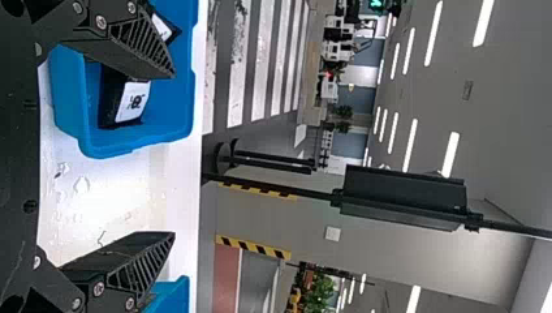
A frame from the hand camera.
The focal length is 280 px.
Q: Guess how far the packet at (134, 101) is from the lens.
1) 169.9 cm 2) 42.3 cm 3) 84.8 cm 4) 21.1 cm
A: 2
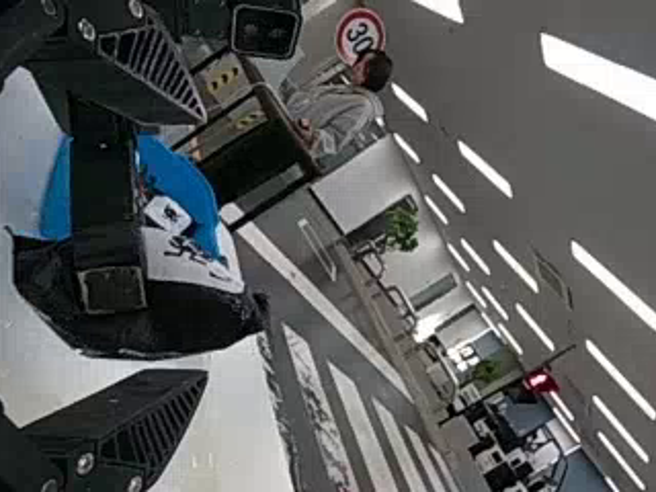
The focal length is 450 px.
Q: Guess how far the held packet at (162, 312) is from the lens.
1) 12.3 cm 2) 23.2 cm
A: 2
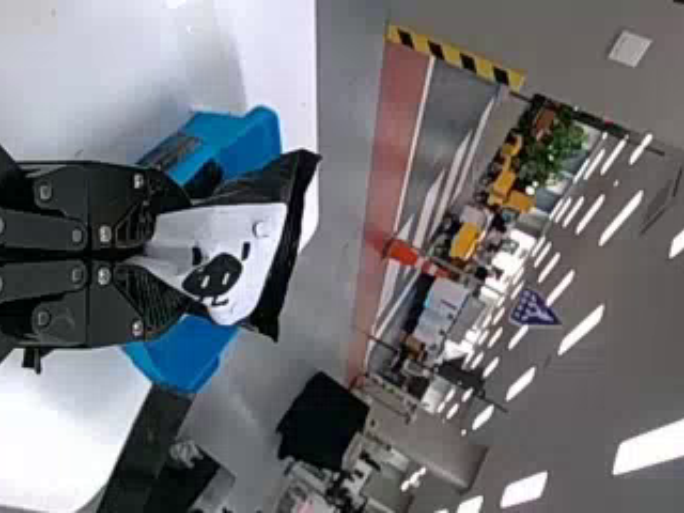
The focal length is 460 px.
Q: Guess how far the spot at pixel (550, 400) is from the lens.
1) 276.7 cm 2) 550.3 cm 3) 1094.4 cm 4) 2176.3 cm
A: 2
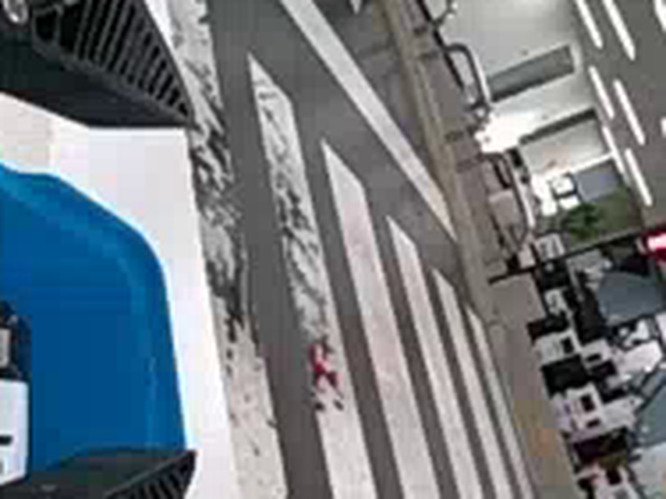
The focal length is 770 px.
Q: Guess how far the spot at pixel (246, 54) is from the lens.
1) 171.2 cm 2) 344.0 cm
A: 2
